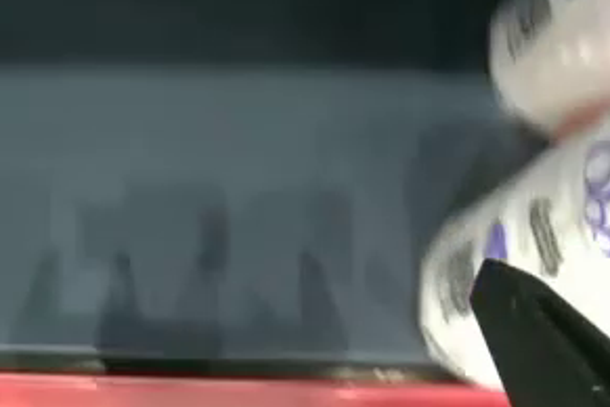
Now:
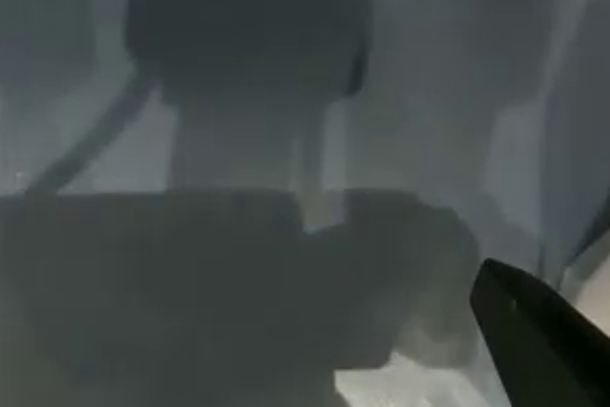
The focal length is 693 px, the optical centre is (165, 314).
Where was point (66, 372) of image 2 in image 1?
[168, 281]
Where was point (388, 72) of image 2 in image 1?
[330, 148]
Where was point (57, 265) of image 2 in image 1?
[168, 227]
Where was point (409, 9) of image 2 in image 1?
[338, 122]
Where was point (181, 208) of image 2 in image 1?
[230, 204]
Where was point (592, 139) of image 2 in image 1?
[434, 181]
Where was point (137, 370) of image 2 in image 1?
[205, 282]
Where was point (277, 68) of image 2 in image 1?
[277, 144]
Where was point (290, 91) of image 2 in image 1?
[283, 154]
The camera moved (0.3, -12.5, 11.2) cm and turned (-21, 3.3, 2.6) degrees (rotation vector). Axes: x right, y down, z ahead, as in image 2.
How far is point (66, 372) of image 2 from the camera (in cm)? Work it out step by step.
In image 1: (168, 281)
Lens distortion: small
Without the rotation = (168, 281) rotated by (21, -3.3, -2.6) degrees = (118, 10)
Disparity in y = 10 - 372 = -362 px
Pixels from centre = 10 - 314 = -304 px
Depth = (focal length × move down - pixels from centre × move ahead) / disparity = (693 × (-12.5) - (-304) × 11.2) / (-362) = (-8662.5 - (-3404.8)) / (-362) = -5257.7 / (-362) = 14.5 cm
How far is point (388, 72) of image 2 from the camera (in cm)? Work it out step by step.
In image 1: (330, 148)
Lens distortion: small
Without the rotation = (330, 148) rotated by (21, -3.3, -2.6) degrees = (298, -165)
Disparity in y = -165 - 72 = -237 px
Pixels from centre = -165 - 314 = -479 px
Depth = (focal length × move down - pixels from centre × move ahead) / disparity = (693 × (-12.5) - (-479) × 11.2) / (-237) = (-8662.5 - (-5364.8)) / (-237) = -3297.7 / (-237) = 13.9 cm
